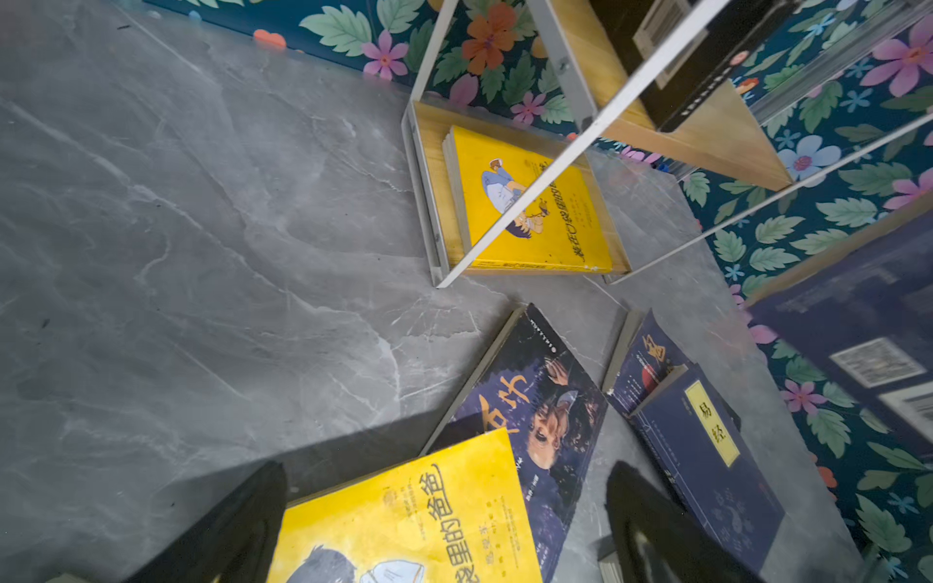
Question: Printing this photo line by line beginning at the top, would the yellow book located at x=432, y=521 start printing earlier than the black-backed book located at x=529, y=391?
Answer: no

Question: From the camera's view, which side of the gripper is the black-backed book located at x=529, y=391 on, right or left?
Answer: right

